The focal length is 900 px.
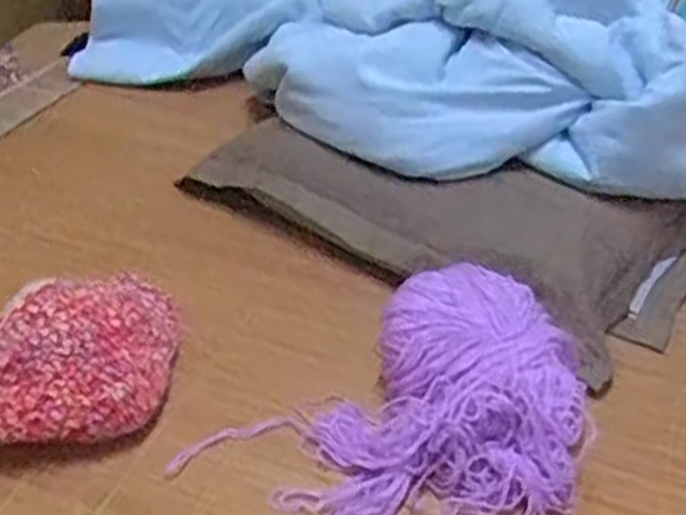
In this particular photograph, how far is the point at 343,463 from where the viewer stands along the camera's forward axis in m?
0.655

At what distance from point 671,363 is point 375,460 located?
0.303m

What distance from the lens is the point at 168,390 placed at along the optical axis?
69.3 centimetres

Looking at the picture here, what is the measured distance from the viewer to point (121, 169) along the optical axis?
38.64 inches

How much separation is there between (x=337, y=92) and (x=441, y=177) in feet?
0.427

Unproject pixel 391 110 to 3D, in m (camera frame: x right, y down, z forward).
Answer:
(0.046, -0.139, 0.849)

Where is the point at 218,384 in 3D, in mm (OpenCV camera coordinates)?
(-101, 103, 729)

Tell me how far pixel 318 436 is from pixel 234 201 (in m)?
0.314

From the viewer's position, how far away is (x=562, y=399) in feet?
2.106

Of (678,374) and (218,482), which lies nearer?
(218,482)

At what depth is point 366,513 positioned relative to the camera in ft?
2.045

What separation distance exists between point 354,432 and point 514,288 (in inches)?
6.70

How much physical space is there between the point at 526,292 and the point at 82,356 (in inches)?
13.47

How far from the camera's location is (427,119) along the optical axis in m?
0.841

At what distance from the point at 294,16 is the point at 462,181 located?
0.416 m

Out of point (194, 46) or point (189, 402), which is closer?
point (189, 402)

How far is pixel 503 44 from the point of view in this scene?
33.22 inches

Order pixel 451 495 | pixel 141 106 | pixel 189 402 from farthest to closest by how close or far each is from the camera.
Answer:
pixel 141 106, pixel 189 402, pixel 451 495

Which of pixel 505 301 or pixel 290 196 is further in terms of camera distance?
pixel 290 196

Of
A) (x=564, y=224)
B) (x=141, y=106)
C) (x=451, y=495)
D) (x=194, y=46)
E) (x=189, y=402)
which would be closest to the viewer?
(x=451, y=495)

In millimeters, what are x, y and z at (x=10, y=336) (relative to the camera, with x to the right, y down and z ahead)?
(-241, 57, 653)

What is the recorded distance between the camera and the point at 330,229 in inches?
33.51

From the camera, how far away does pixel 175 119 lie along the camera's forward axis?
1.048 meters
